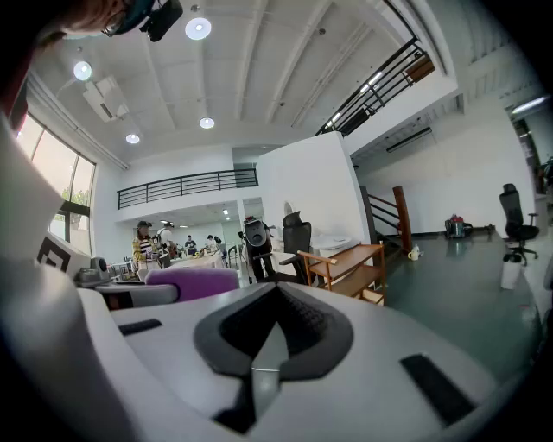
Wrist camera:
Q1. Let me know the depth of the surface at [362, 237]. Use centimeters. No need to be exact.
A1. Its depth is about 125cm.

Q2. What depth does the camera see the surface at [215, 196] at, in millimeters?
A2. Approximately 4086mm.

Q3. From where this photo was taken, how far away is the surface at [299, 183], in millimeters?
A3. Depth: 2207mm.

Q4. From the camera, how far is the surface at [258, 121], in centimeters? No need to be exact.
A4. Depth: 493cm.

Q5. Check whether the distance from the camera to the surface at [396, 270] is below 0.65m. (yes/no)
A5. no

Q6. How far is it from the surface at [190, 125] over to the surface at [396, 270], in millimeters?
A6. Best guess: 7323mm.

